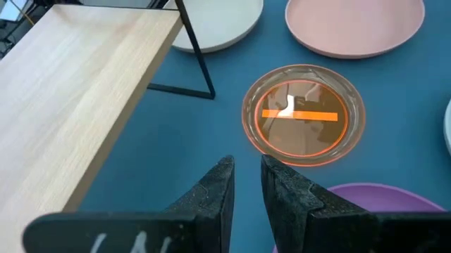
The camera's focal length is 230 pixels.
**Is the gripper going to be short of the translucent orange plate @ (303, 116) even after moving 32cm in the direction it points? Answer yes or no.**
no

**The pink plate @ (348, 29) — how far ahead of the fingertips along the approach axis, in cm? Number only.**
30.0

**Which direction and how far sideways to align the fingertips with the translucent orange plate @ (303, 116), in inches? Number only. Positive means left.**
-3.7

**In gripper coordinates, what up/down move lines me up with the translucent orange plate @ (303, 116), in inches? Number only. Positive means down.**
1.4

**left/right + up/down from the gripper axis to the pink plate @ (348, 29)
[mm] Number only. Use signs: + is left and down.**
[-183, -83]

